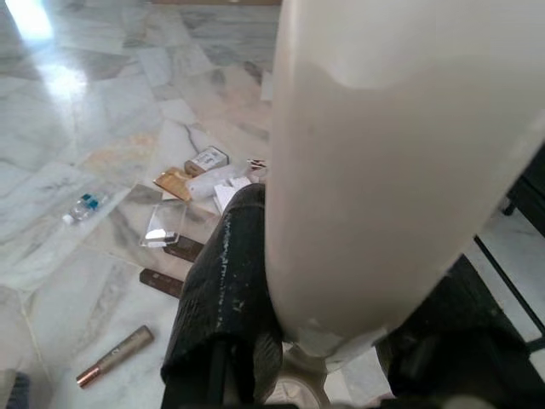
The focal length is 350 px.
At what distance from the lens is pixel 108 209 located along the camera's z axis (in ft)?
3.283

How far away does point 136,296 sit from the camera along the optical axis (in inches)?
33.14

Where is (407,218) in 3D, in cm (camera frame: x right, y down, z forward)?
(2.3, 0.3, 6.0)

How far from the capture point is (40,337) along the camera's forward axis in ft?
2.513

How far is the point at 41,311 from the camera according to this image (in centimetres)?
80.2

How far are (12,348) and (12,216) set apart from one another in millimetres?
388

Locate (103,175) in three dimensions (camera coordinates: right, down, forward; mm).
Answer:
(-539, -87, 1086)

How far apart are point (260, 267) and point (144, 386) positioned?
2.610 ft

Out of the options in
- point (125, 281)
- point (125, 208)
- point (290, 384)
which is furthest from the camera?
point (125, 208)

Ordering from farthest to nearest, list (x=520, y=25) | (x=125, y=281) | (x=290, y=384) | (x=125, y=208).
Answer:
(x=125, y=208)
(x=125, y=281)
(x=290, y=384)
(x=520, y=25)

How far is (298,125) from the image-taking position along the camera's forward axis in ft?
0.196

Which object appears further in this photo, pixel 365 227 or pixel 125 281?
pixel 125 281

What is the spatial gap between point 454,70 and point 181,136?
125.7 cm

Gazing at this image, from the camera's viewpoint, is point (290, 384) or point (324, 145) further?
point (290, 384)

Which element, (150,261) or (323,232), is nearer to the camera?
(323,232)

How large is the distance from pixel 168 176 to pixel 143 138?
0.238 meters

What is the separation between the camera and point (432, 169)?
0.056 metres

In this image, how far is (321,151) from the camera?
0.059 metres

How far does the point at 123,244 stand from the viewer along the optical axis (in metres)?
0.927

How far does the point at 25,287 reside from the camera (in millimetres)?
834

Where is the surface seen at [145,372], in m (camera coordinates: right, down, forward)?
(-0.275, 0.363, 0.735)

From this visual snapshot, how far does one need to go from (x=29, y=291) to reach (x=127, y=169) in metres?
0.444

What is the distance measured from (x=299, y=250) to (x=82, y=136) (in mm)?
1334
